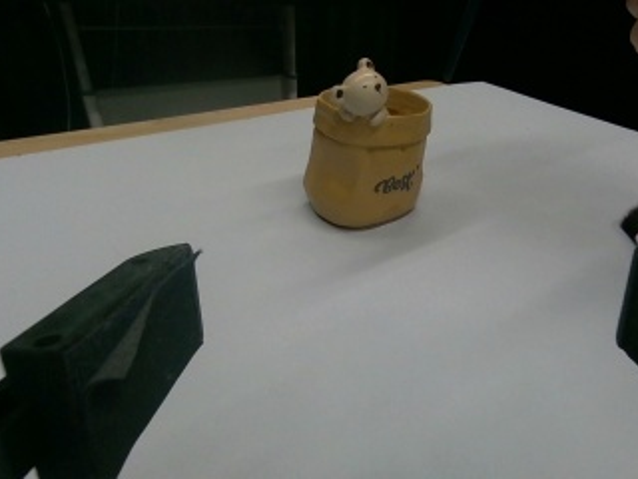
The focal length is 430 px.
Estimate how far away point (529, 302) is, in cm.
25.0
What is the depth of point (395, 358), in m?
0.21
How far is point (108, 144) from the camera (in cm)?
38.5
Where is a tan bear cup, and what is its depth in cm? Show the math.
Location: (361, 182)
Opposite edges: (312, 148), (421, 164)
Size in pixels = √((421 − 312)² + (164 − 148)²) = 110 px
True size ≈ 7.3 cm
Depth = focal length × true size ÷ size in pixels = 430 × 7.3 ÷ 110 = 28.5 cm
